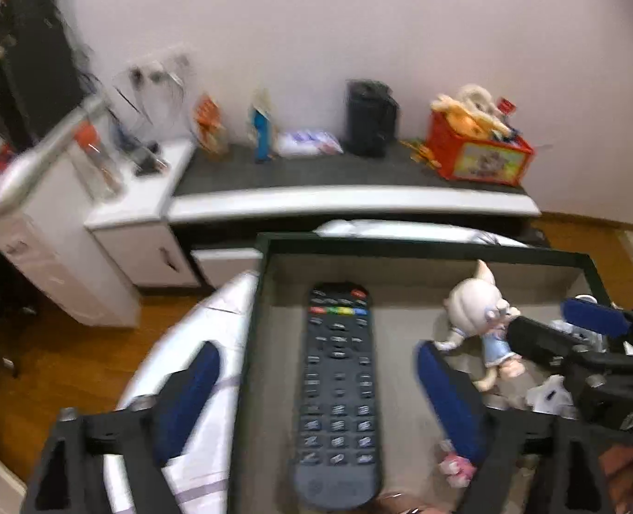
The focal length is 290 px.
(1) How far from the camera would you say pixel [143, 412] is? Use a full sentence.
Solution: Seen from the camera, pixel [143, 412] lies at a depth of 6.2 centimetres.
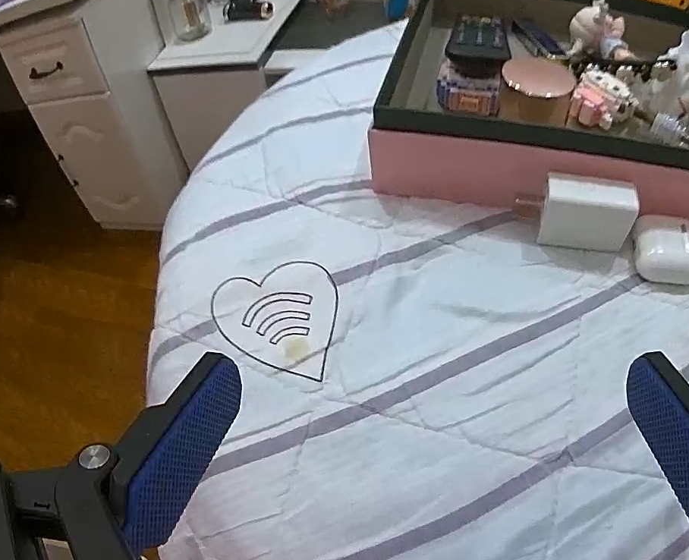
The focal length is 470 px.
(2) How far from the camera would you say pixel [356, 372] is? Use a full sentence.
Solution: Seen from the camera, pixel [356, 372] lies at a depth of 21.0 centimetres.
